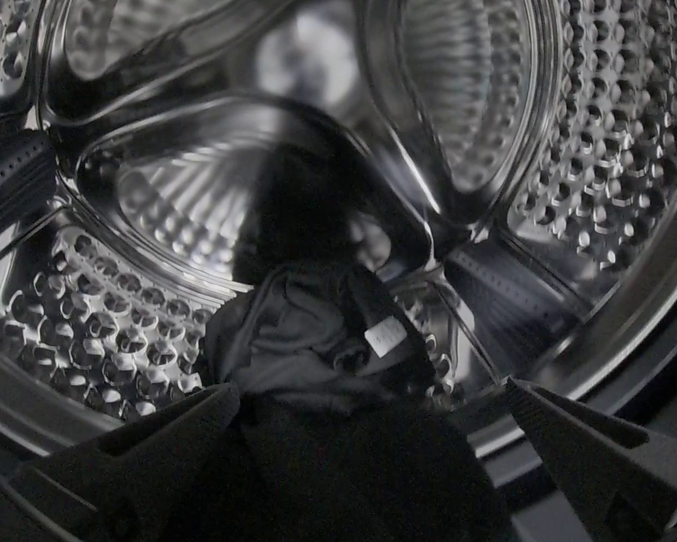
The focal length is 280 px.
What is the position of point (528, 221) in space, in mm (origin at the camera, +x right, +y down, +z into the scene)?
(193, -48, 249)

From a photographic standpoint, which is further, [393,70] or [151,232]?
[151,232]

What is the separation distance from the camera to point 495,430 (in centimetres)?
10.2

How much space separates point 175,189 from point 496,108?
336 mm

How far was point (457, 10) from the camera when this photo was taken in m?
0.188

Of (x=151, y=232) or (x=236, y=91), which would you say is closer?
(x=236, y=91)

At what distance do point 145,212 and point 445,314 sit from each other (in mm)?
319

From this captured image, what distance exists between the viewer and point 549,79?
0.205 metres

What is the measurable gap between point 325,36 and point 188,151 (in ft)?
0.487

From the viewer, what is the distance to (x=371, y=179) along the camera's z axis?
25.0 centimetres

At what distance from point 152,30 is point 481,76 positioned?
1.003ft

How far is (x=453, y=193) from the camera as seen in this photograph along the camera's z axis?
0.920 feet

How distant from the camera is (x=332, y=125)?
8.41 inches

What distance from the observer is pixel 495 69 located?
0.729ft

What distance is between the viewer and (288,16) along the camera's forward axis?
0.499ft

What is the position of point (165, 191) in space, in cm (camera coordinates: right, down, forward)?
(-16.3, -7.0, 23.8)

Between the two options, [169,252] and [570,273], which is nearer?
[570,273]

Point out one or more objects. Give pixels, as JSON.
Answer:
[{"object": "drum", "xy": [607, 65]}, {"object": "small white tag", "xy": [384, 336]}]
